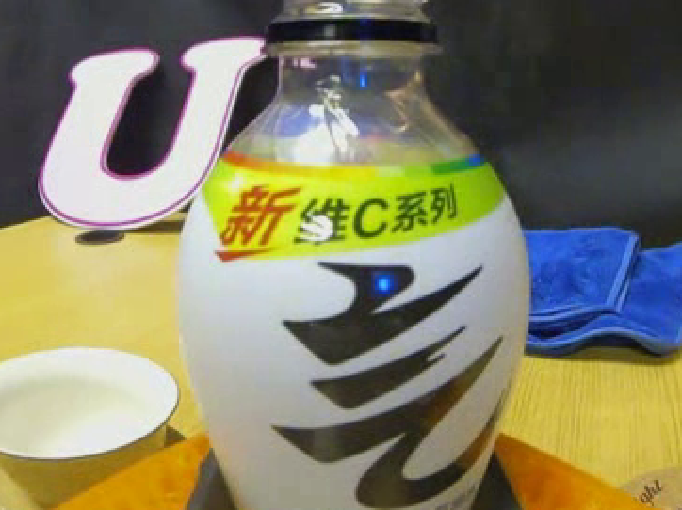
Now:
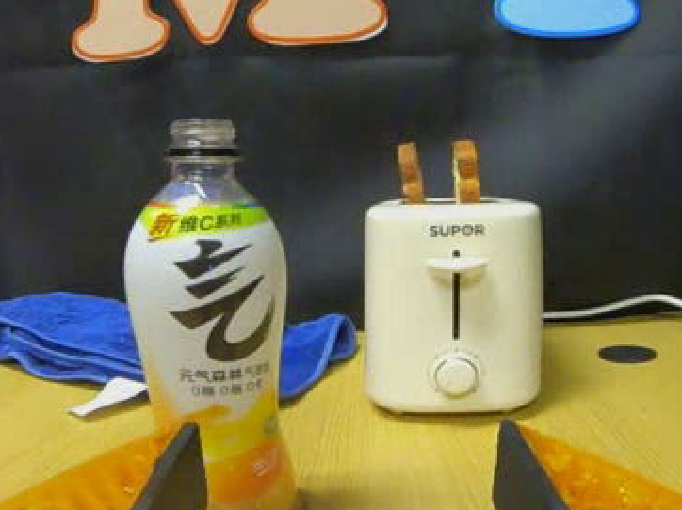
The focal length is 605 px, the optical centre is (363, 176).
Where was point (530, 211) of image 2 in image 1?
out of view
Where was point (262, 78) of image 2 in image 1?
out of view
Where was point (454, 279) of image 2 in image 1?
out of view
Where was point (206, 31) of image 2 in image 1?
out of view
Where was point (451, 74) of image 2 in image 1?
out of view
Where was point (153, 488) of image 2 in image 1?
on the gripper
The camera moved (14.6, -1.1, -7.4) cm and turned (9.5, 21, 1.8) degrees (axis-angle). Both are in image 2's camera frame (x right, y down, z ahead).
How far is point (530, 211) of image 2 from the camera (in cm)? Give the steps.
In image 1: out of view, so can't triangulate
Depth ≈ 42.6 cm
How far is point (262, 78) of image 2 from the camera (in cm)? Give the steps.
In image 1: out of view, so can't triangulate
Depth ≈ 70.3 cm
